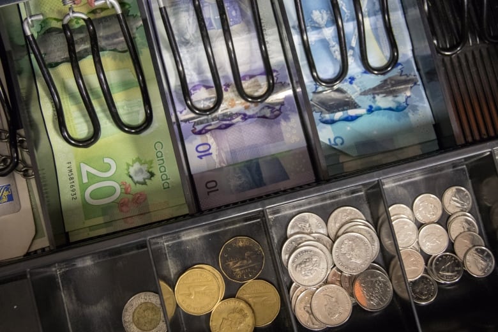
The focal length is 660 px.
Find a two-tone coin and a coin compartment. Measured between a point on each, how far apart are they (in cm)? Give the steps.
Two-tone coin: pixel (143, 313), depth ≈ 38.7 cm
Coin compartment: pixel (208, 253), depth ≈ 39.3 cm
Difference in the image plane ≈ 5.1 cm
Depth difference = 39.3 − 38.7 = 0.6 cm
Total distance = √(difference in the image plane² + depth difference²) = √(5.1² + 0.6²) = 5.1 cm
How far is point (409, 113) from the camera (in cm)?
41.5
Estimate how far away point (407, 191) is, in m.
0.400
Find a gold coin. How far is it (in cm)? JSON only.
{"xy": [197, 291], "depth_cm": 38.4}
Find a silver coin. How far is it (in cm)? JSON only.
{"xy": [306, 224], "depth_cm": 39.0}
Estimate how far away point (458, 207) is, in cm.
39.8
